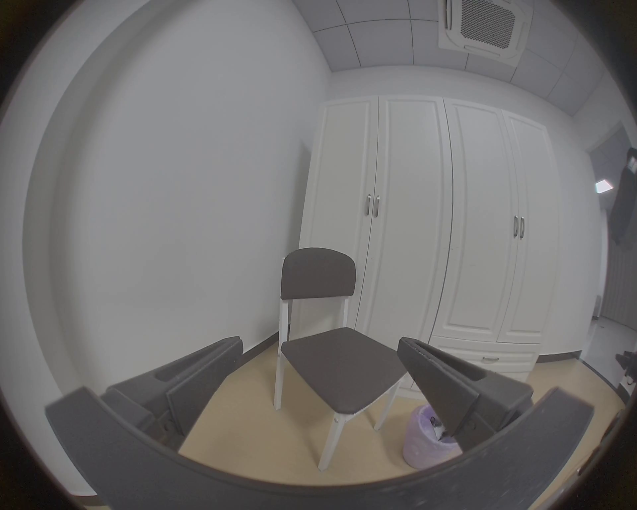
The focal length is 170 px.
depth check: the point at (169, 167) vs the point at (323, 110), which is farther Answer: the point at (323, 110)
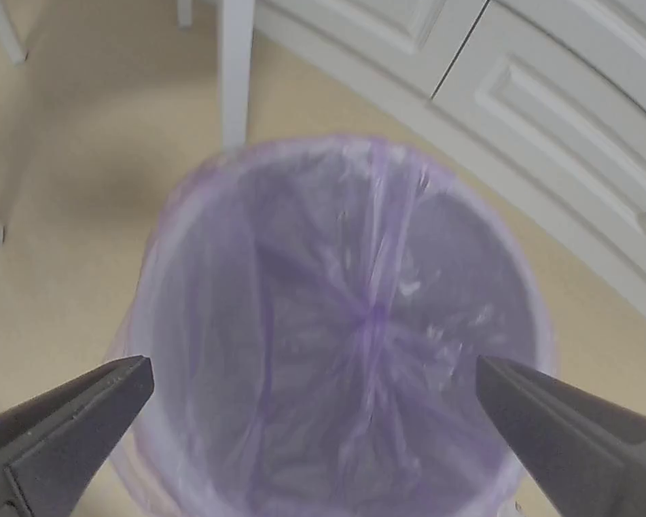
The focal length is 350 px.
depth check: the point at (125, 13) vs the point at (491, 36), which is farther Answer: the point at (125, 13)
